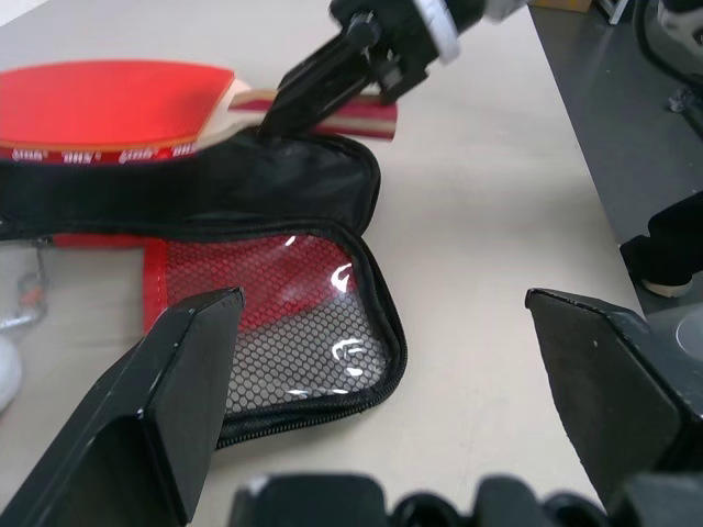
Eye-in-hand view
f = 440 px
the spot at <163, 149> depth estimate = 0.23 m
the spot at <441, 34> depth (from camera) = 0.21 m
depth difference (the spot at <534, 279> farther than the spot at <671, 372>) = 0.20 m
depth order the spot at <107, 339> vs the spot at <234, 208> - farther = the spot at <234, 208>
true distance the spot at <441, 34> to the spot at <165, 258> = 0.19 m
camera-to-spot at <165, 258> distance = 0.25 m
